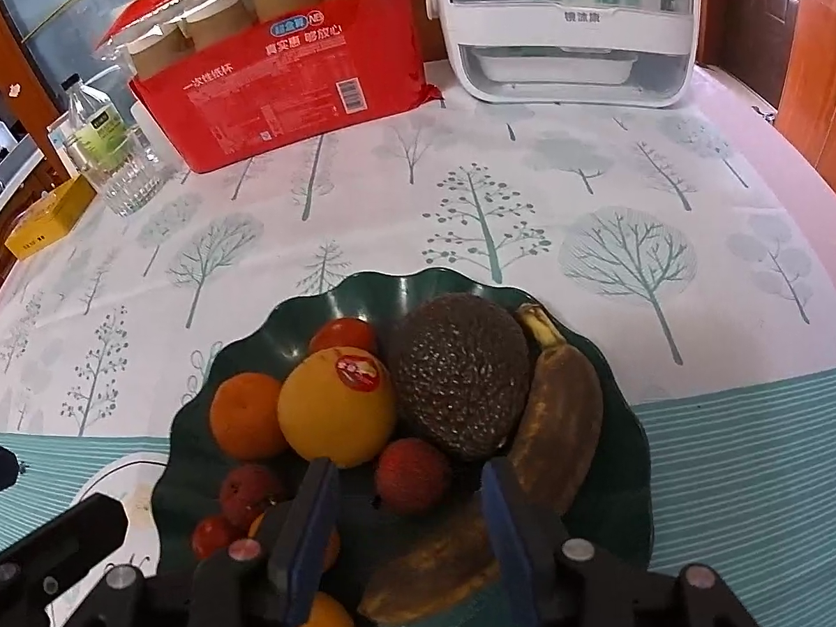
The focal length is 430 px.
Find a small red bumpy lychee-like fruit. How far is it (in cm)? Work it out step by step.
Position in the image: (411, 475)
Edges: (375, 476), (452, 476)
Apparent span = 452 - 375 = 77 px
Actual span ~ 3.2 cm
Distance from the camera = focal length * actual span / apparent span = 430 * 3.2 / 77 = 17.9 cm
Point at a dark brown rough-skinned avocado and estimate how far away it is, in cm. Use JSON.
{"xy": [462, 374], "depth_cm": 16.4}
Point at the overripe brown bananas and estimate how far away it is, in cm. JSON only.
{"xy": [560, 422], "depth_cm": 16.1}
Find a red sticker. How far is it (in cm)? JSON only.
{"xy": [358, 373], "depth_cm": 17.6}
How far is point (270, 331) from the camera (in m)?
0.237
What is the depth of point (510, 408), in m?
0.163
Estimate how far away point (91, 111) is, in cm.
41.2
